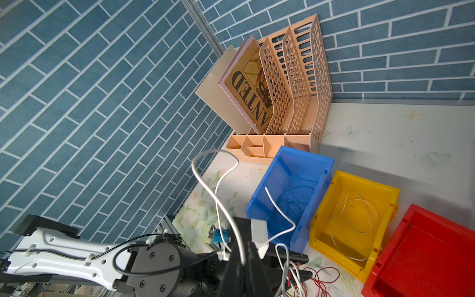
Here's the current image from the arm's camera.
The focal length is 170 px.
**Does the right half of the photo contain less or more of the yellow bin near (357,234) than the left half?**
more

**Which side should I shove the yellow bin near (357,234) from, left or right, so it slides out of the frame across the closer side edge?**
left

